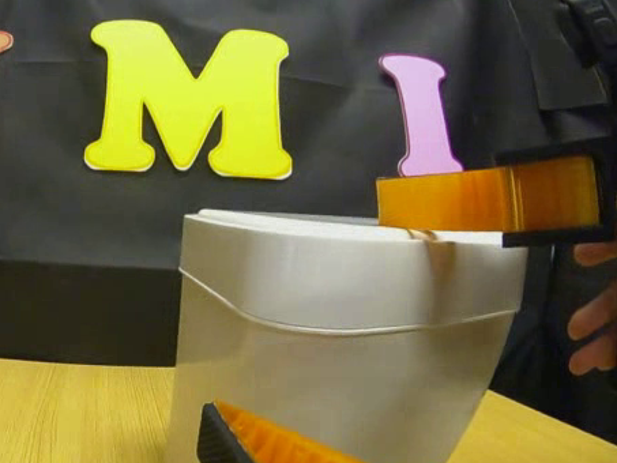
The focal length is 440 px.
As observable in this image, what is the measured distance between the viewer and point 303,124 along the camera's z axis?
0.709m

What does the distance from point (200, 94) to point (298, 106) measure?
0.167 meters

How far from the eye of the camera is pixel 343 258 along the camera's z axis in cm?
18.3

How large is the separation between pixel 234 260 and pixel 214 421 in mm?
90

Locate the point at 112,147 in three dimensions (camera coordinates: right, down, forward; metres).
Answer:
(-0.280, -0.143, 0.578)

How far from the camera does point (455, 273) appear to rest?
20.9 cm

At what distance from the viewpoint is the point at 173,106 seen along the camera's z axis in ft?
2.030

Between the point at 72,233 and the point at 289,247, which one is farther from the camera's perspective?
the point at 72,233

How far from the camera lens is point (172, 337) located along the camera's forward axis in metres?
0.620

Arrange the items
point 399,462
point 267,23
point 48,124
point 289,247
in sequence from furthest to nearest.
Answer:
point 267,23
point 48,124
point 399,462
point 289,247

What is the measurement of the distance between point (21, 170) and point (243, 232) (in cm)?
50.0

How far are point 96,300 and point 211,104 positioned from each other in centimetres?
38.5

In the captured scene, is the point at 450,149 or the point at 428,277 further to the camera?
the point at 450,149

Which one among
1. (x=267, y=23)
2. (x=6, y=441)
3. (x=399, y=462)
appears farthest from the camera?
(x=267, y=23)

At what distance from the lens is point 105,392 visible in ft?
1.590

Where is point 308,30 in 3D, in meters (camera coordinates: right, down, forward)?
(0.037, -0.404, 0.730)

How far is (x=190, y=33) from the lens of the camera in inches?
25.06

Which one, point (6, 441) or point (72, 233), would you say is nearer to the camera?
point (6, 441)

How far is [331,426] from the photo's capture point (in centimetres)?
19.4

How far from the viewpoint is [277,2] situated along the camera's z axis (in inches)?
28.04

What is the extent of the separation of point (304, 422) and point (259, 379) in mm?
35

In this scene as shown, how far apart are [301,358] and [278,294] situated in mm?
34

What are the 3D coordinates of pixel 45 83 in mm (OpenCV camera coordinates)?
(-374, -264, 533)
